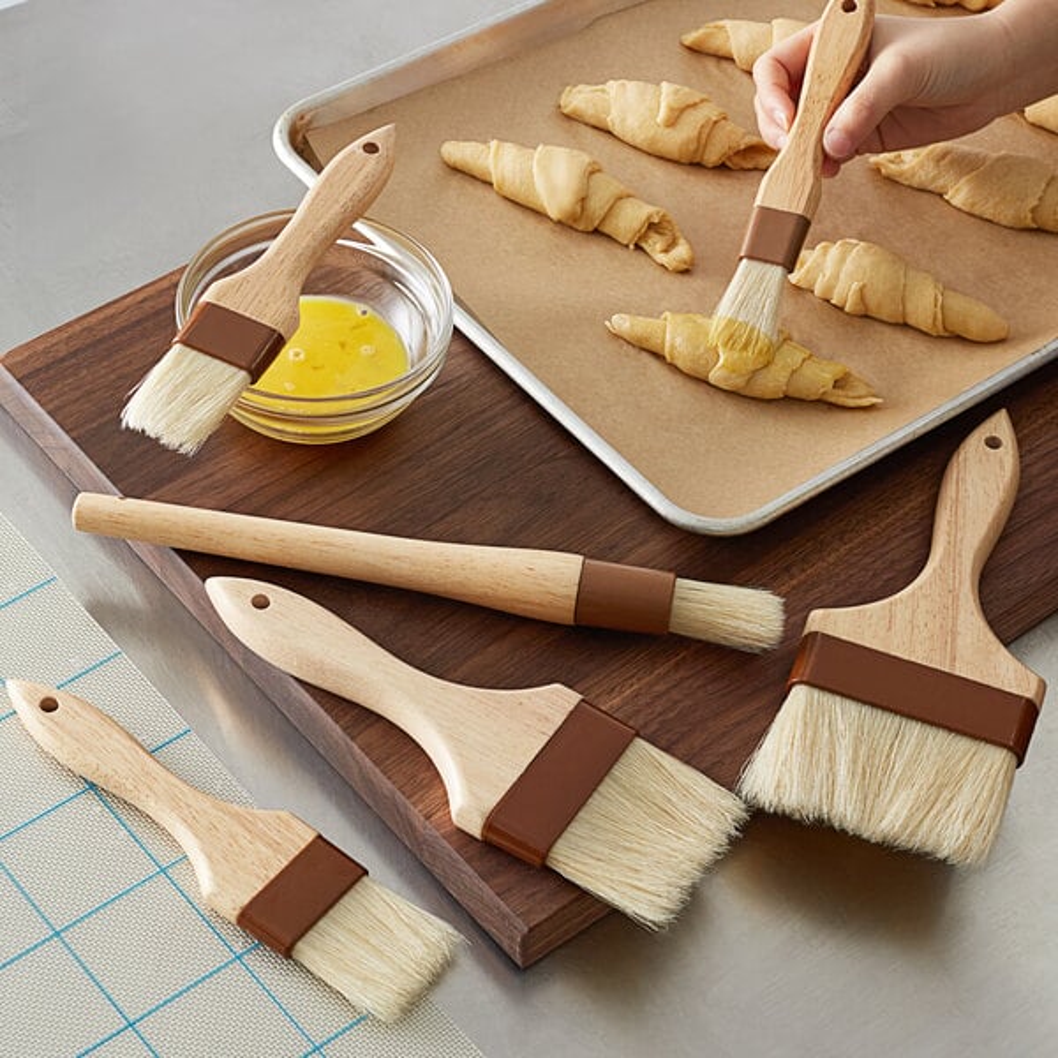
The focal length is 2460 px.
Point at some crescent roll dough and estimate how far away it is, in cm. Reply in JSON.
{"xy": [759, 383], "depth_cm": 94.1}
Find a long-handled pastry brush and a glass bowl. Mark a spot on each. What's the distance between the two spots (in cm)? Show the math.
Long-handled pastry brush: at (461, 572), depth ≈ 86.4 cm
Glass bowl: at (360, 281), depth ≈ 97.9 cm
Offset across the image ≈ 12.2 cm
Depth offset = 97.9 - 86.4 = 11.5 cm
Total distance = √(offset across the image² + depth offset²) = √(12.2² + 11.5²) = 16.8 cm
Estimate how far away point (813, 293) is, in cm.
99.5
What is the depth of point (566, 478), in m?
0.919
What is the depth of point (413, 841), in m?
0.834
